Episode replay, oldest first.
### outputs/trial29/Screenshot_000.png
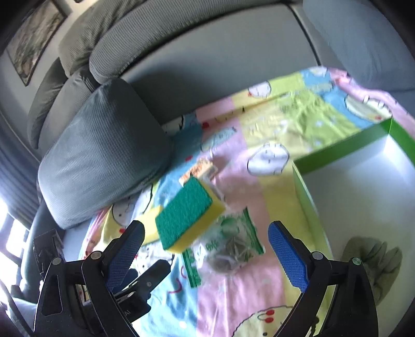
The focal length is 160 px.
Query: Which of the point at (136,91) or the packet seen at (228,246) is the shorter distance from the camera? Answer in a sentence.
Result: The packet seen at (228,246) is closest.
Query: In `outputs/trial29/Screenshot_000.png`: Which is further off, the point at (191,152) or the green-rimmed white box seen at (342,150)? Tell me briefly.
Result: Farther: the point at (191,152)
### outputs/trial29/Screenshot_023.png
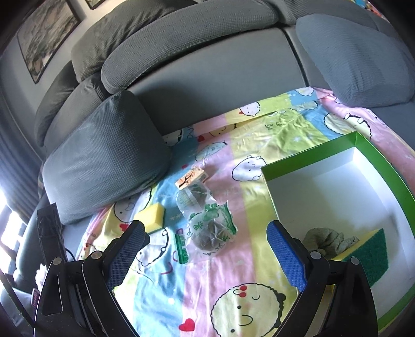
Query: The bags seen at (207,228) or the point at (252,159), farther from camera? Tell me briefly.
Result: Probably the point at (252,159).
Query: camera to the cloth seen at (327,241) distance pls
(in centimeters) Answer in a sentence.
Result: Its depth is about 15 cm.
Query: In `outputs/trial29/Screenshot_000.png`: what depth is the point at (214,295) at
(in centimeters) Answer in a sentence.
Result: It's about 17 cm away.
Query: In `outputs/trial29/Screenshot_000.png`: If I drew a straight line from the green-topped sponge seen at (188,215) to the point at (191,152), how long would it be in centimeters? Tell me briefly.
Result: Just about 28 cm.
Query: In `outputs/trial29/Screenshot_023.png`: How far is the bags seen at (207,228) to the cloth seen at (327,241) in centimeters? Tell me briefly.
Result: About 17 cm apart.
